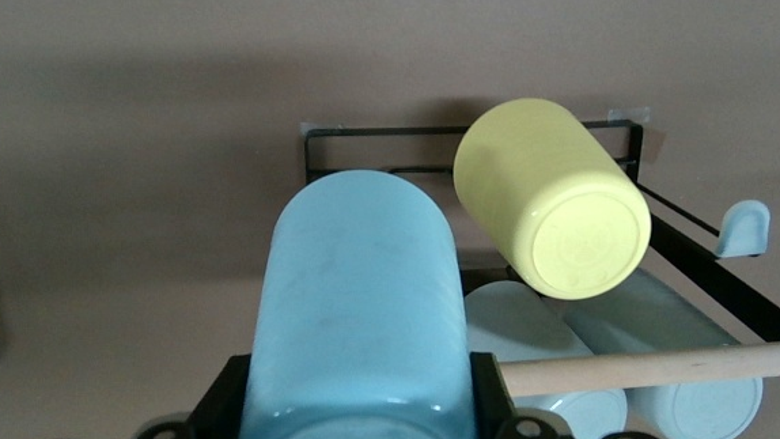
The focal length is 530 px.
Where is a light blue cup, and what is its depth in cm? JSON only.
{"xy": [360, 408], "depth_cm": 11.6}
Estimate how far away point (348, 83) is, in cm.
33.8
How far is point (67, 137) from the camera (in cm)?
32.9
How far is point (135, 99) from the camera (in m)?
0.327
